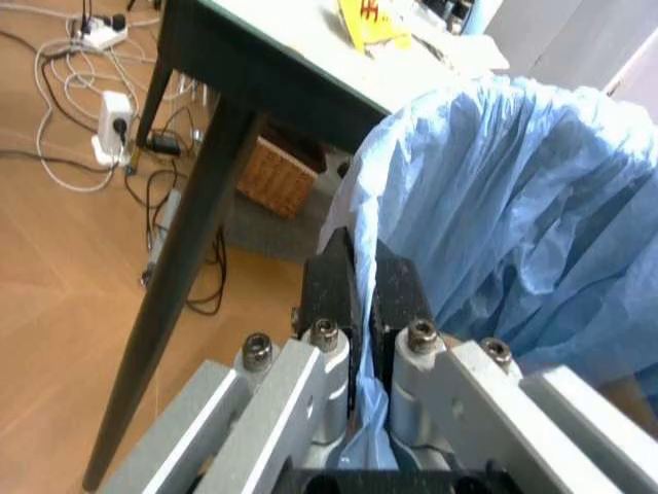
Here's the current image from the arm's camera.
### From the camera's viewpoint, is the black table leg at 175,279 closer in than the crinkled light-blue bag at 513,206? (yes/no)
No

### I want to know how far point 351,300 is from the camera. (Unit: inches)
About 3.8 in.

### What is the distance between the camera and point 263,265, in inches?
I'd estimate 47.3 in.

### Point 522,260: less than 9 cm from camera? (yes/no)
No

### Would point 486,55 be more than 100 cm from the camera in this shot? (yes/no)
No

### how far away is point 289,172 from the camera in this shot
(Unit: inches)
It's about 43.6 in away.

